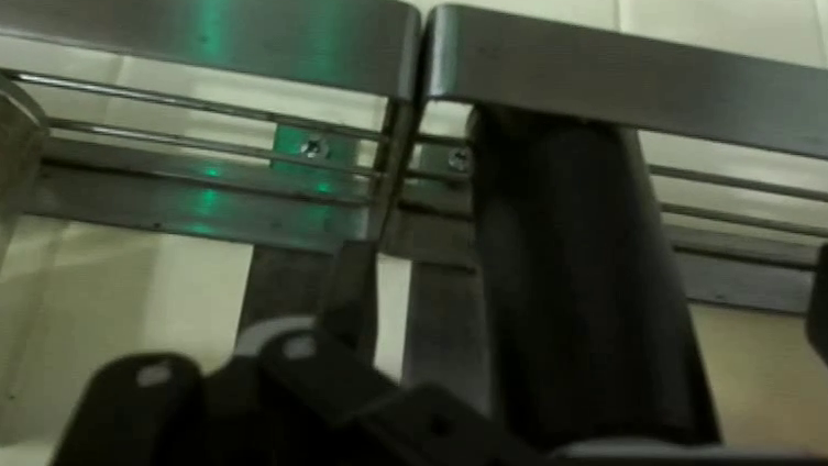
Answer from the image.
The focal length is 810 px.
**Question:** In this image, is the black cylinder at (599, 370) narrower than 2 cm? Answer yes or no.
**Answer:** no

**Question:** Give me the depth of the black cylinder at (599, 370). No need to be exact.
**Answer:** about 13 cm

